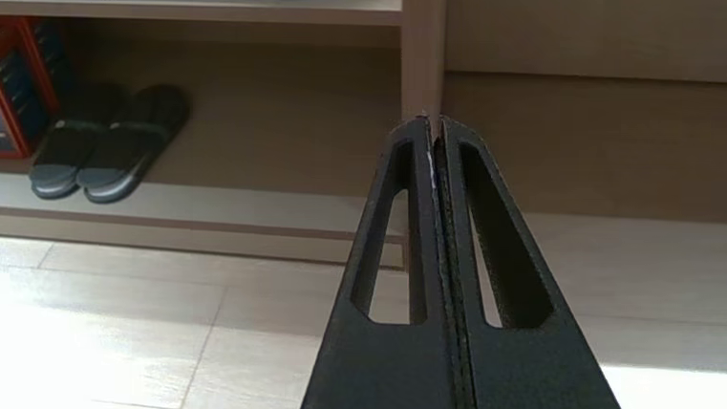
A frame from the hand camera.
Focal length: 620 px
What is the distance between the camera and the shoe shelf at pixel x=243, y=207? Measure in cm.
95.5 centimeters
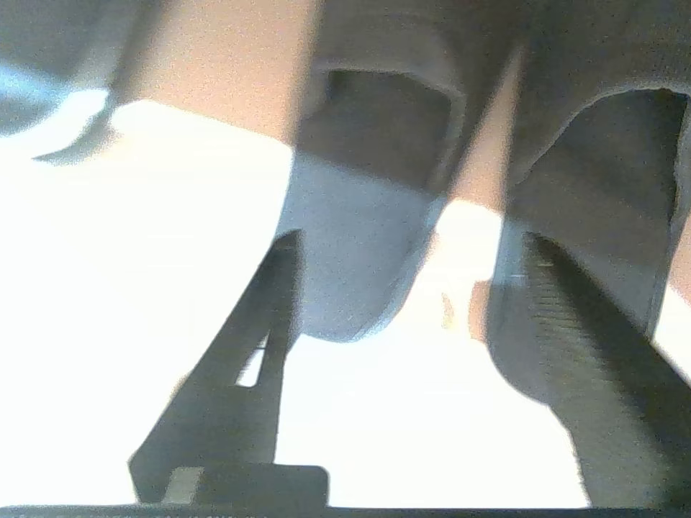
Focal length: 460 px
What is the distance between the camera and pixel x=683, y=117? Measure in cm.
20.7 centimeters
